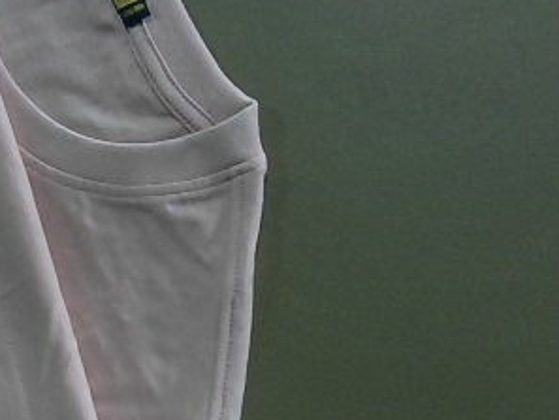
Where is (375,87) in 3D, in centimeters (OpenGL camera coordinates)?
(3.4, 4.3, -32.2)

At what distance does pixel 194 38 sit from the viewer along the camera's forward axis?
33.3 cm

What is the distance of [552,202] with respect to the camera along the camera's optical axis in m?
0.309

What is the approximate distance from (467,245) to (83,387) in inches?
5.91

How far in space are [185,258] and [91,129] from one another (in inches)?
2.51

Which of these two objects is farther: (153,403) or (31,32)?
(31,32)

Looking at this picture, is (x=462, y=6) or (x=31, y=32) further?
(x=31, y=32)

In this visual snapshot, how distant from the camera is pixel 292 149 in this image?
0.325 m

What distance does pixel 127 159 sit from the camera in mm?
330

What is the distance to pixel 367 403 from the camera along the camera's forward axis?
1.023 feet

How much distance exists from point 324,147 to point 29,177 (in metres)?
0.116

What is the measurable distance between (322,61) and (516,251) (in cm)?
9.6

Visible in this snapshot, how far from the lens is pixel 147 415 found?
0.320 metres

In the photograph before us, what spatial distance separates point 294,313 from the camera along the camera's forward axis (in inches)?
12.57

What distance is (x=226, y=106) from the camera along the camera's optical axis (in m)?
0.329

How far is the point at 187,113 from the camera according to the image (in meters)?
0.329

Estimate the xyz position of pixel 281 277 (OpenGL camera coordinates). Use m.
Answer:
(0.001, -0.025, -0.321)

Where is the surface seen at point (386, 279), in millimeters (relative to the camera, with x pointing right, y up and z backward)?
(38, -25, -315)

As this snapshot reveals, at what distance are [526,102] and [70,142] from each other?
0.166 m

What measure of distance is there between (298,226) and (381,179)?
3.4cm

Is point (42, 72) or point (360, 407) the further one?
point (42, 72)
